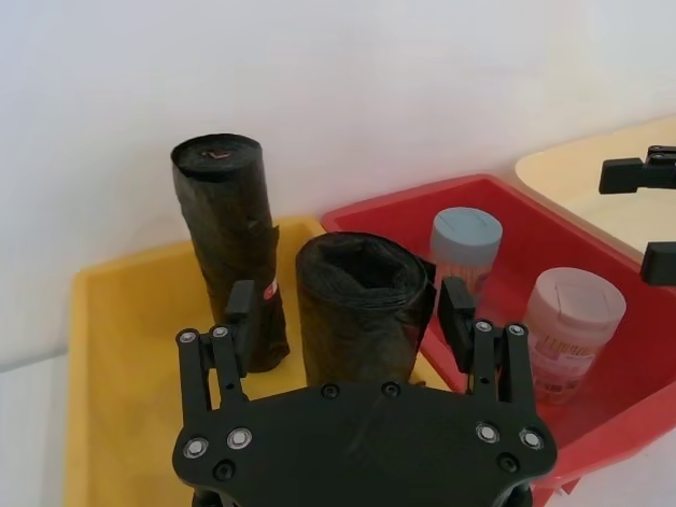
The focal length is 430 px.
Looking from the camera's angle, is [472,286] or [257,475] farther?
[472,286]

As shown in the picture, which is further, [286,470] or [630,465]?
[630,465]

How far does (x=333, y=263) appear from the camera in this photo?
154 millimetres

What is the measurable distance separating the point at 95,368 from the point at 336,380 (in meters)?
0.172

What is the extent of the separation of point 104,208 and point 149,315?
9.3 cm

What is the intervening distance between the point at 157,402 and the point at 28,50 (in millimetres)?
228

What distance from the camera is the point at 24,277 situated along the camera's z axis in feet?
0.969

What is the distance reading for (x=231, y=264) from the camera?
0.240 metres

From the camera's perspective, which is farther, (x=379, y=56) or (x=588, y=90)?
(x=588, y=90)

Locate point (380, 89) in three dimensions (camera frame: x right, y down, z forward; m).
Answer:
(0.033, -0.127, 0.330)

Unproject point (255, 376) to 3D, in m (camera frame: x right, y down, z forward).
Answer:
(-0.060, 0.089, 0.307)

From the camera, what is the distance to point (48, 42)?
22.9 centimetres

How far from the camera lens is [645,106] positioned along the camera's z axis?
19.76 inches

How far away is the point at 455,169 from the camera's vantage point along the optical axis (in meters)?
0.419

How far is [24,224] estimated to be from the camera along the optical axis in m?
0.276

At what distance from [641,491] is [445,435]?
0.235 metres

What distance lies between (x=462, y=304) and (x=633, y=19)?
0.438 metres

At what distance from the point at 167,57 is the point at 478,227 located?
0.790 ft

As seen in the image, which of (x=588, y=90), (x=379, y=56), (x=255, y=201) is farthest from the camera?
(x=588, y=90)

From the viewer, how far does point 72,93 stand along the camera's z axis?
24.6 centimetres

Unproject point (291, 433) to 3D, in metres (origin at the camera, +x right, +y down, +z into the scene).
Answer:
(-0.012, 0.048, 0.112)

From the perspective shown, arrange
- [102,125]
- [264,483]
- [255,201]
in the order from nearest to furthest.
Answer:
[264,483]
[255,201]
[102,125]

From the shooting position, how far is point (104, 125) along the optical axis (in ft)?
0.857
